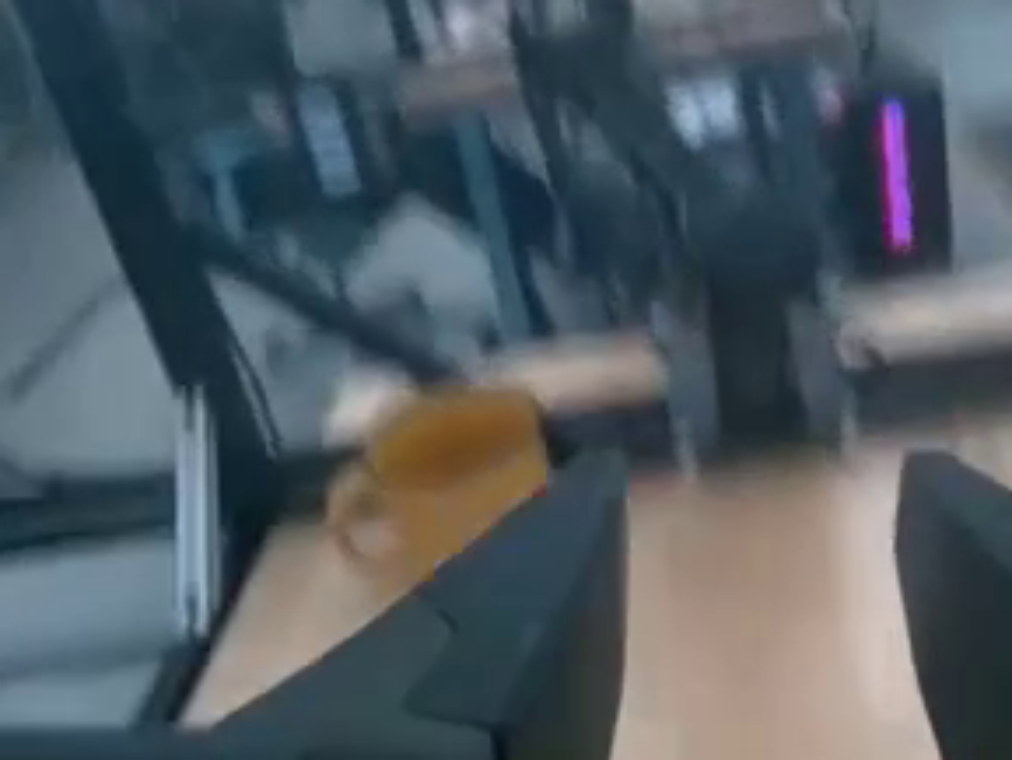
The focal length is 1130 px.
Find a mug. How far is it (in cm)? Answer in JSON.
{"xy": [467, 488], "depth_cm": 63.8}
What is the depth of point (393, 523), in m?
0.67
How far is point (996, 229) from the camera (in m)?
3.03
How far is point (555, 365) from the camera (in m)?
0.91
